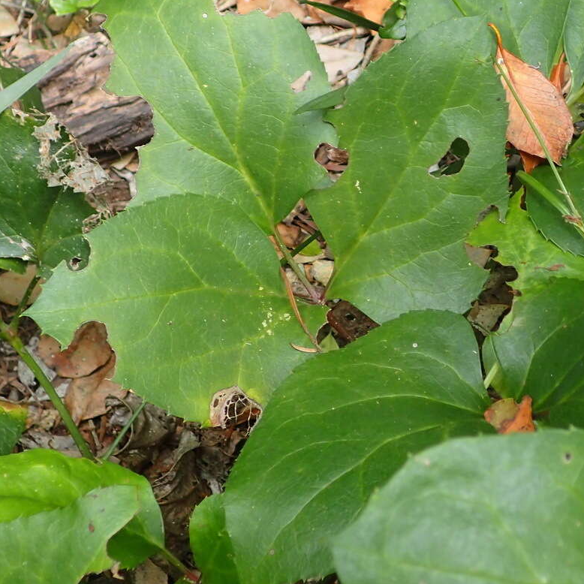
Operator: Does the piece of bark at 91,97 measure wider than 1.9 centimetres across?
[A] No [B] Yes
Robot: B
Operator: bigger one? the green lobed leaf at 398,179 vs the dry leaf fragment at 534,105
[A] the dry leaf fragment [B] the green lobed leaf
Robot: B
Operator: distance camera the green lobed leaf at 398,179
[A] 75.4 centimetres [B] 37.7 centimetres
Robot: B
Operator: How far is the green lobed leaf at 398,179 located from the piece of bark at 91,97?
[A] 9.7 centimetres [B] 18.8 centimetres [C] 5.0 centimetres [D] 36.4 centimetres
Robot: B
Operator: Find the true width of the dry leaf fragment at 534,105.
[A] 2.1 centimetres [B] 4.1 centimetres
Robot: A
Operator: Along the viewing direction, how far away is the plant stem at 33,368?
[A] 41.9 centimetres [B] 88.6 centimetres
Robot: A
